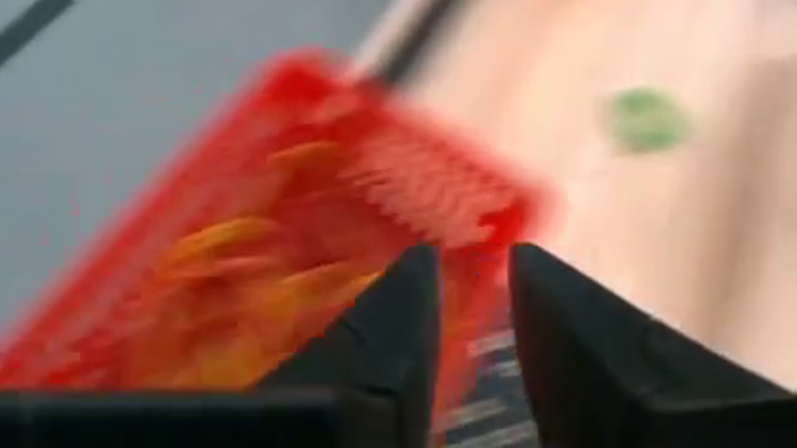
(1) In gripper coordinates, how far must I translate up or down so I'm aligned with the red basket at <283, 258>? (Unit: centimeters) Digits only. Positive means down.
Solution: 5.6
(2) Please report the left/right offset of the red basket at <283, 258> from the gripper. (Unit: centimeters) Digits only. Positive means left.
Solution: 6.2
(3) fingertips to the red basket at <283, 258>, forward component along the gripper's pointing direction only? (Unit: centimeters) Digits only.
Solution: 11.1
